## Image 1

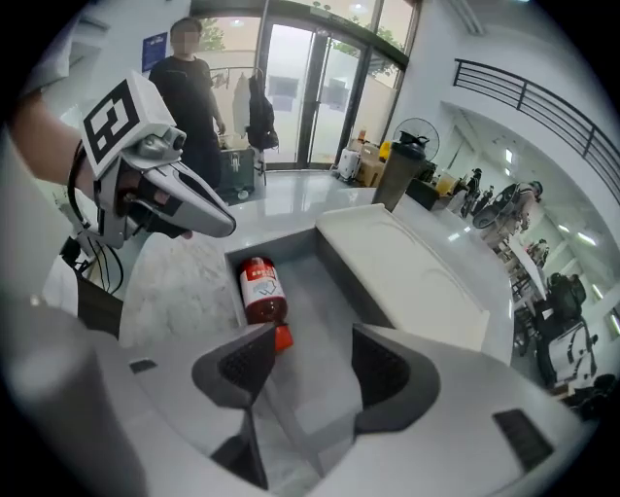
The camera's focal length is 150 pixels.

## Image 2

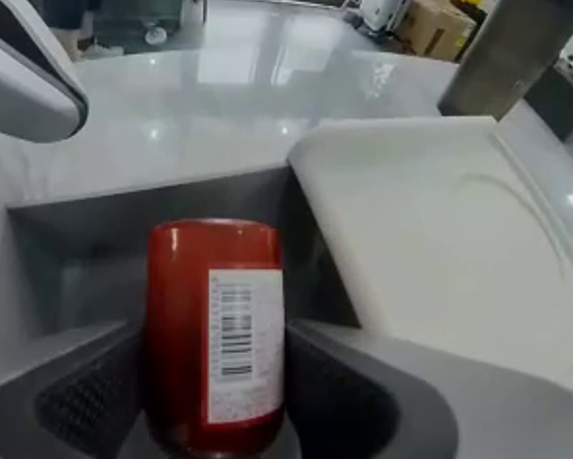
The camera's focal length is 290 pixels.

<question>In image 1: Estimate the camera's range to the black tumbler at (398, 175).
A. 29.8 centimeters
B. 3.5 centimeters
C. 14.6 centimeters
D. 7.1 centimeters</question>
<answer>A.</answer>
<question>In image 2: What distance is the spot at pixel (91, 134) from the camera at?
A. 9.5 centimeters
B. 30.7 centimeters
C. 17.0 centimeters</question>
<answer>C.</answer>
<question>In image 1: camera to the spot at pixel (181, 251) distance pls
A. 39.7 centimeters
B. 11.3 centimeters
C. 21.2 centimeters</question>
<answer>C.</answer>
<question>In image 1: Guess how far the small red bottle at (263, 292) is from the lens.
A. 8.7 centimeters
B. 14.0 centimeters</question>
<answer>B.</answer>
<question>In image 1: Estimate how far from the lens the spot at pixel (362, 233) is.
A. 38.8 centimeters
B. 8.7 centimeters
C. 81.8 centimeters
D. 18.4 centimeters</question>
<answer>D.</answer>
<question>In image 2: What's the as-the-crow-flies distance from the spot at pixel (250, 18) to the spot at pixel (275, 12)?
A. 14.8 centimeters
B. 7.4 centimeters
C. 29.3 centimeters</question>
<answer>C.</answer>
